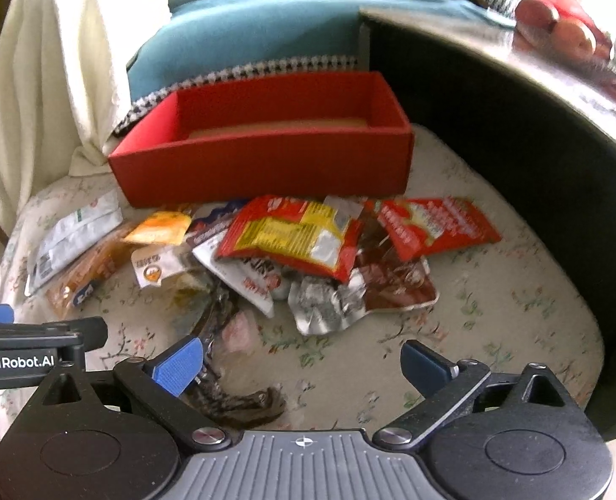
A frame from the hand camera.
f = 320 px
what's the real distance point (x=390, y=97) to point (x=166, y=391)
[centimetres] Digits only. 29.5
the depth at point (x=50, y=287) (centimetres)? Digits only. 24.2
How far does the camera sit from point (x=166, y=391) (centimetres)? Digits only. 6.9
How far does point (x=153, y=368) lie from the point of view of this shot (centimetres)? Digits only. 8.5
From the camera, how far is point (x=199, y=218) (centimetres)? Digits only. 26.3
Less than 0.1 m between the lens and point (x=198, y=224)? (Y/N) N
